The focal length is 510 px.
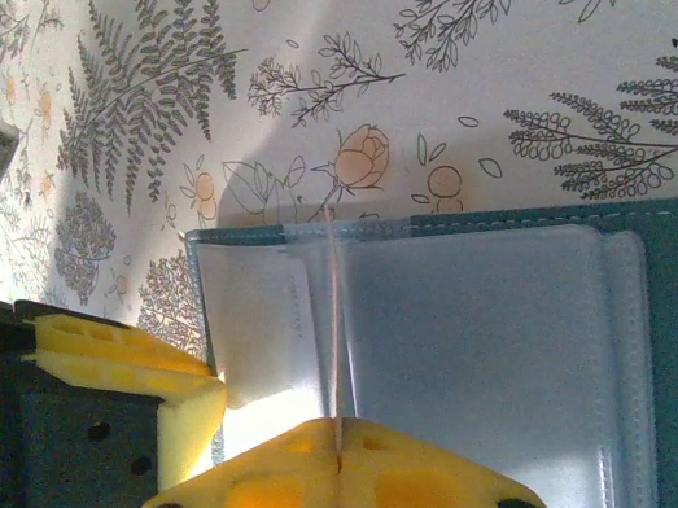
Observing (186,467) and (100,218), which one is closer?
(186,467)

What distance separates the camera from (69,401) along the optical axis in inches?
4.95

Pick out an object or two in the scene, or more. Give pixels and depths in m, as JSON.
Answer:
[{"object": "credit card", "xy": [339, 320], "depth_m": 0.137}]

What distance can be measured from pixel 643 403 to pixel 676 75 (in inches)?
2.38

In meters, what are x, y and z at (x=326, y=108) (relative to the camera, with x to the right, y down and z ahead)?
(-0.004, -0.041, 0.144)

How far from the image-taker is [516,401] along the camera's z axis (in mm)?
109

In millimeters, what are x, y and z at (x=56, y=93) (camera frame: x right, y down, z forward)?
(-150, -85, 264)

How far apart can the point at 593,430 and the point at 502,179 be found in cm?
5.5

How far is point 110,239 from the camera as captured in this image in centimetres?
23.7

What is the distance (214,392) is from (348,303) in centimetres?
6.3

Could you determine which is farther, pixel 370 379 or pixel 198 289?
pixel 198 289

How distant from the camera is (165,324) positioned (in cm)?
21.2

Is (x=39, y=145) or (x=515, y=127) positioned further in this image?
(x=39, y=145)

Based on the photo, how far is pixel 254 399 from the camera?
0.170 meters

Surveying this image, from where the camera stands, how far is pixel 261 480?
7.1 centimetres

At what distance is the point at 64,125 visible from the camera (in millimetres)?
261

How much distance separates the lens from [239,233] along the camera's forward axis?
16.6cm

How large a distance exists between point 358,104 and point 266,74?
0.129 feet
